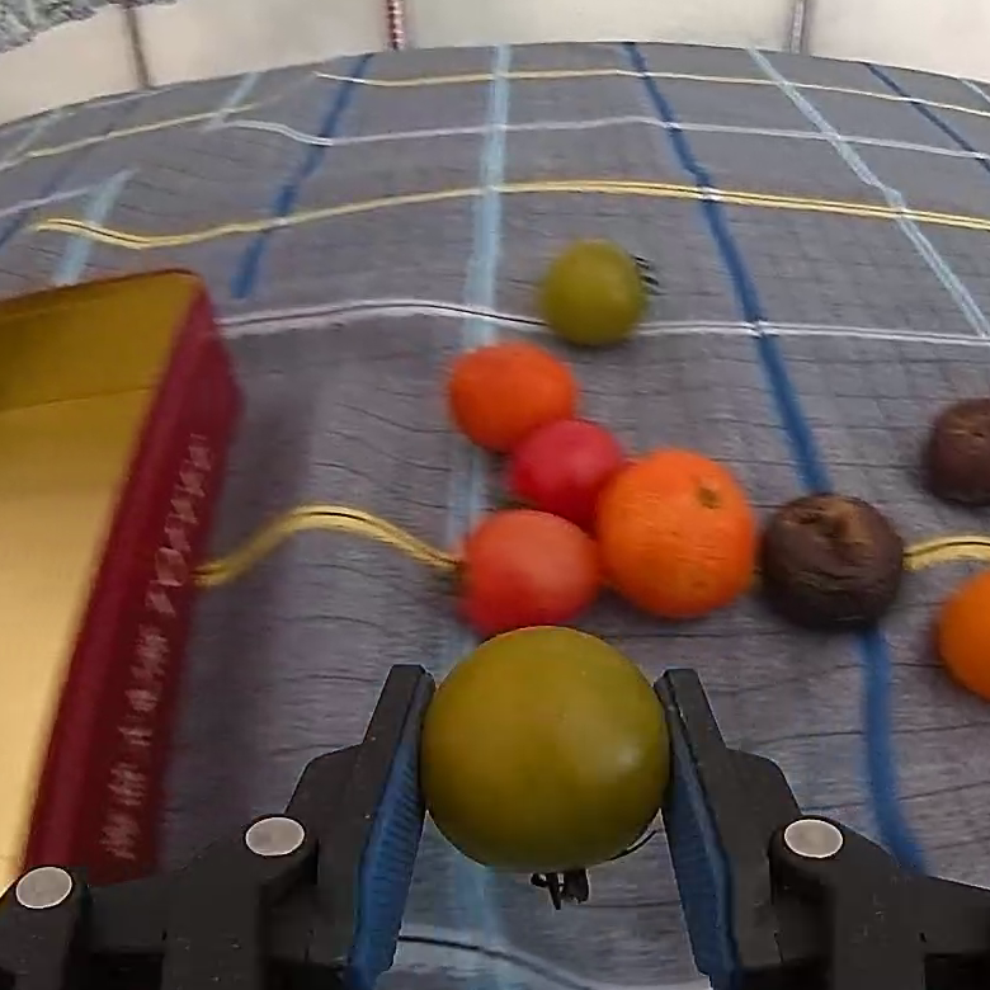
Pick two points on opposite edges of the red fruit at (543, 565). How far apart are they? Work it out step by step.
True size ≈ 3.2 cm
Edge pixels: (460, 580), (598, 556)
Apparent size = √((598 − 460)² + (580 − 556)²) = 140 px
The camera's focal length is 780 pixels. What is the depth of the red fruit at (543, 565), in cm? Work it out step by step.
Depth = focal length × true size ÷ apparent size = 780 × 3.2 ÷ 140 = 17.8 cm
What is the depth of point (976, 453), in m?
0.20
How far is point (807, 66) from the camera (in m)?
0.54
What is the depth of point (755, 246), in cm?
32.1
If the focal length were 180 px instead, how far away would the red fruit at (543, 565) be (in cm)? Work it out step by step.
Depth = focal length × true size ÷ apparent size = 180 × 3.2 ÷ 140 = 4.1 cm
